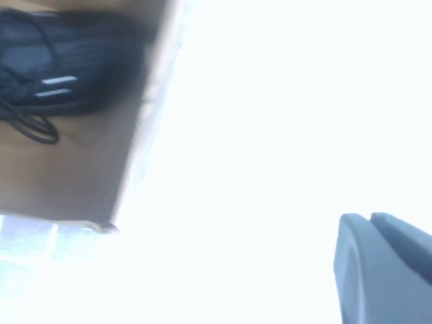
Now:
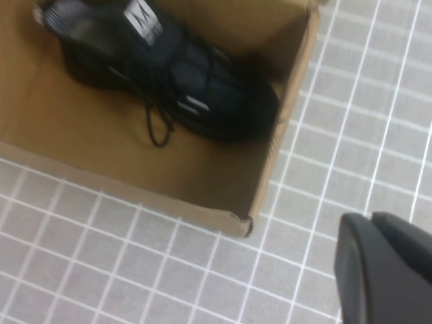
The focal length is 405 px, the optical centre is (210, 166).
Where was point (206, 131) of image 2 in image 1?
[78, 109]
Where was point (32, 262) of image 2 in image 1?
out of view
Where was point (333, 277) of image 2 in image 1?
[241, 257]
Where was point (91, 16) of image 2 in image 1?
out of view
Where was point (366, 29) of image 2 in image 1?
out of view
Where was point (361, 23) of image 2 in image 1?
out of view
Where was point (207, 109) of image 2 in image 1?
[73, 79]
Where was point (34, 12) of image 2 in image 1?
out of view
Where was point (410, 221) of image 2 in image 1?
[314, 185]
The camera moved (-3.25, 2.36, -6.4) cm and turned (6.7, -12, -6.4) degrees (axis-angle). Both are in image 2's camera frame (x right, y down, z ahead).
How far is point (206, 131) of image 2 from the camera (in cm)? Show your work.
Match in image 1: (78, 109)
Lens distortion: small
Corrected for the turn = (78, 109) rotated by (-6.7, 12, 6.4) degrees = (172, 149)
Parallax in x = 172 − 206 = -34 px
Pixels from centre = 172 − 210 = -38 px
Depth = (focal length × move right − pixels from centre × move ahead) / parallax = (405 × (-3.25) − (-38) × (-6.4)) / (-34) = (-1316.25 − 243.2) / (-34) = -1559.45 / (-34) = 45.9 cm
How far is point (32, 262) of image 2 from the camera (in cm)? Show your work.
Match in image 1: out of view, so can't triangulate
Depth ≈ 45.3 cm
